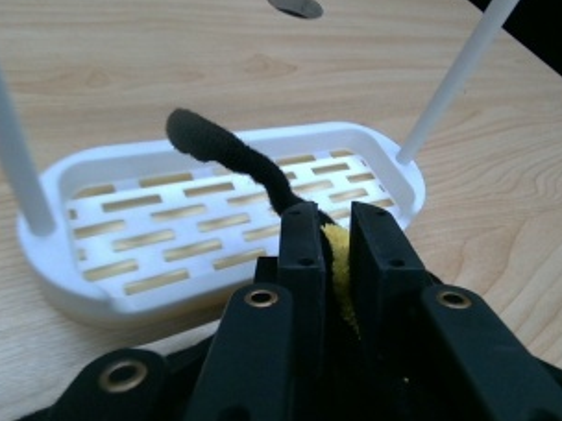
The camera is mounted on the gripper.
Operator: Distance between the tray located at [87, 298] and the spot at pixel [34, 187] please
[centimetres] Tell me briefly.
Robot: Approximately 3.6 centimeters.
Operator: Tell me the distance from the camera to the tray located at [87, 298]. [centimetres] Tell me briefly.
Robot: I'd say 12.2 centimeters.
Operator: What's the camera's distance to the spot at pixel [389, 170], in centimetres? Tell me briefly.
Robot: 19.8 centimeters from the camera.
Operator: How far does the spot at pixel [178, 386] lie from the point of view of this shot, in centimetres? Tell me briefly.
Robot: Maybe 6.3 centimeters.
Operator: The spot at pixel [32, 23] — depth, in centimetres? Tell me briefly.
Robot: It's 23.5 centimeters away.
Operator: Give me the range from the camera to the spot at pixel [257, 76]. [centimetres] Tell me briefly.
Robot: About 25.8 centimeters from the camera.
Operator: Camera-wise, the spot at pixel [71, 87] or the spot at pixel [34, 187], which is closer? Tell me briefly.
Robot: The closer one is the spot at pixel [34, 187].
